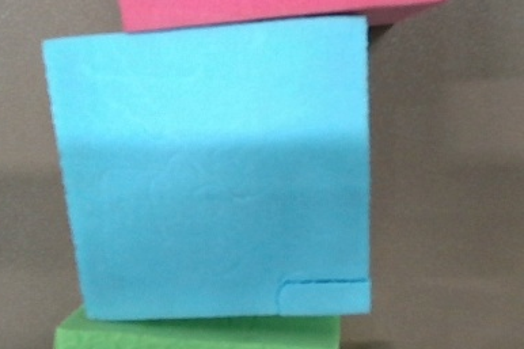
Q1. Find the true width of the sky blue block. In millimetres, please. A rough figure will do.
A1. About 58 millimeters

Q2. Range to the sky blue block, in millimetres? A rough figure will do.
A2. About 99 millimeters

